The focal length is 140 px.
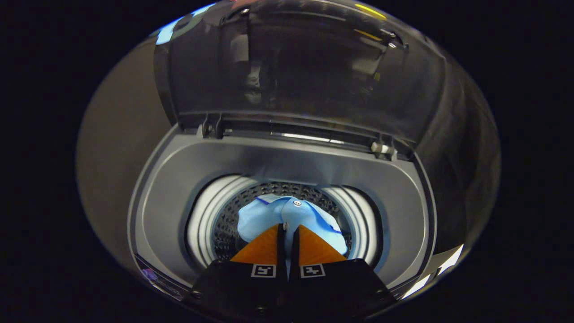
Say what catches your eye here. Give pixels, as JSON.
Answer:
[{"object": "wide grey surround", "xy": [381, 188]}, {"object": "white band", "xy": [202, 220]}, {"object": "top-loading washing machine", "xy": [179, 174]}, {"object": "perforated drum", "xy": [226, 224]}, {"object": "light blue garment", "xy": [265, 215]}]

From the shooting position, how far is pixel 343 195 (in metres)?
0.208

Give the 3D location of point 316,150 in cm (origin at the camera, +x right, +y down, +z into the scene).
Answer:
(3.0, -1.8, 16.8)

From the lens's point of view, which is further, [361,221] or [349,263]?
[361,221]

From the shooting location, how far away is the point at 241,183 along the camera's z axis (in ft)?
0.695

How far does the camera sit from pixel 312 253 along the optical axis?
3.36 inches

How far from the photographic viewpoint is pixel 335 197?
0.680ft

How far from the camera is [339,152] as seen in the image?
171 millimetres

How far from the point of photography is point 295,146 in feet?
0.552

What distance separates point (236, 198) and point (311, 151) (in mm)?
134

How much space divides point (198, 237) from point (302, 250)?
0.532ft

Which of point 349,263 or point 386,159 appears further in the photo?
point 386,159

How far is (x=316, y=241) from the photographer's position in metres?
0.106

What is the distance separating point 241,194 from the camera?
203mm

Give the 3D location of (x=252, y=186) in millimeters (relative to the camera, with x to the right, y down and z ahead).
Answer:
(-58, 40, 211)

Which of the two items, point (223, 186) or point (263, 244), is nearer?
point (263, 244)

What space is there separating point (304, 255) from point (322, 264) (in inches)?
0.81

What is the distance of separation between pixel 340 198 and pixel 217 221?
0.189 m
